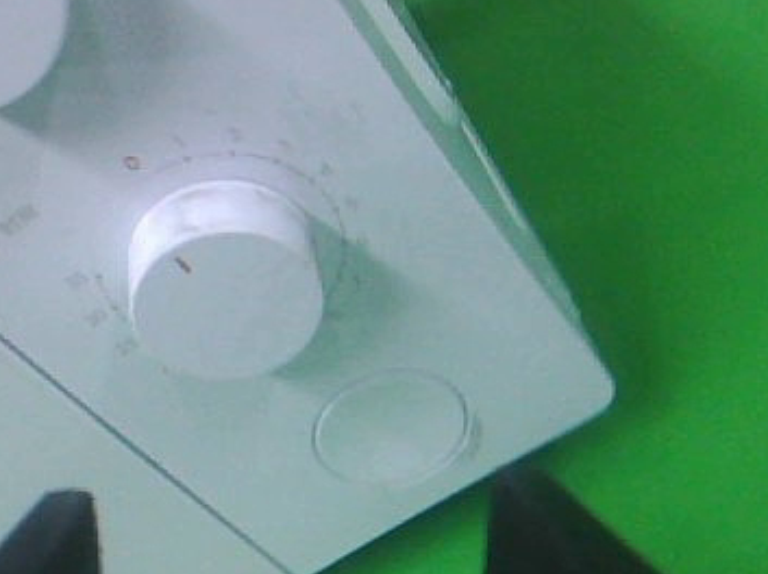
**Question:** How wide is the white timer knob seen at [223, 268] where the fingers would close on it in centimetres?
**Answer:** 3.5 centimetres or so.

**Question:** How wide is the round button seen at [392, 427] where the fingers would close on it in centimetres?
**Answer:** 3.4 centimetres or so.

**Question:** The round button seen at [392, 427] or the white timer knob seen at [223, 268]: which one is nearer the camera?
**Answer:** It looks like the white timer knob is nearer.

